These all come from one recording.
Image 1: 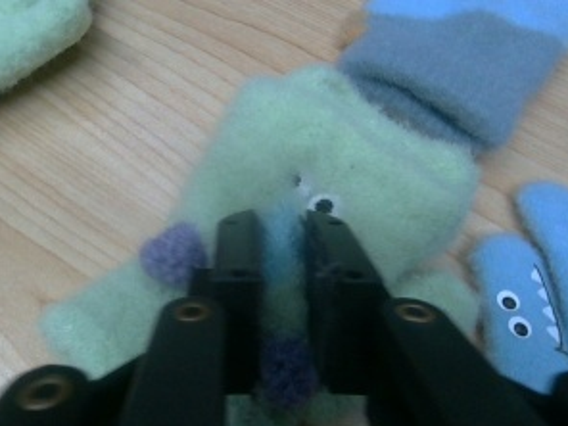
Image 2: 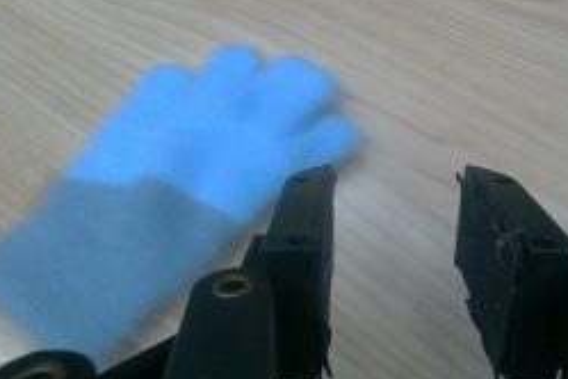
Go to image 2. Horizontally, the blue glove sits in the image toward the left.
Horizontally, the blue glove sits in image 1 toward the right.
